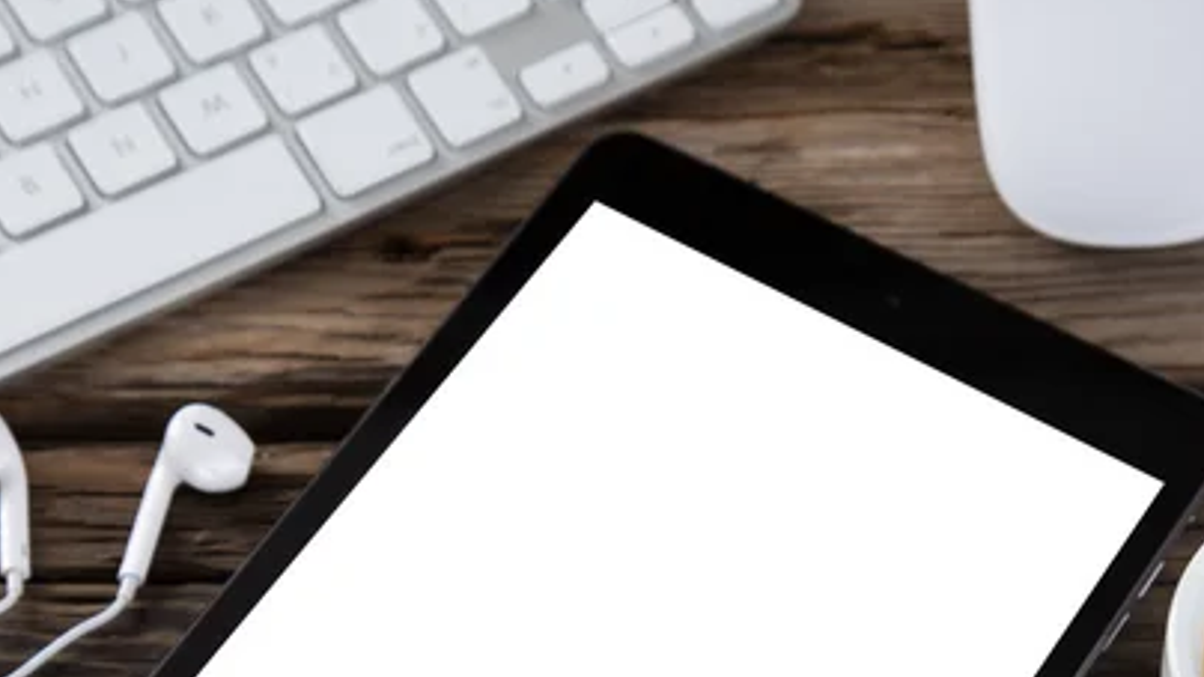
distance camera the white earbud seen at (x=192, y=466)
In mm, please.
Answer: Approximately 649 millimeters.
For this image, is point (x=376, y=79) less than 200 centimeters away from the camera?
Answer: Yes.
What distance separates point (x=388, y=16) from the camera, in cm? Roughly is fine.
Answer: Approximately 67 centimeters.
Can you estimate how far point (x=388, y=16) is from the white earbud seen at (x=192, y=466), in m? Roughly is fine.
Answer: Approximately 0.10 meters.
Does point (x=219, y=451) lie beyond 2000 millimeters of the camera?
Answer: No.
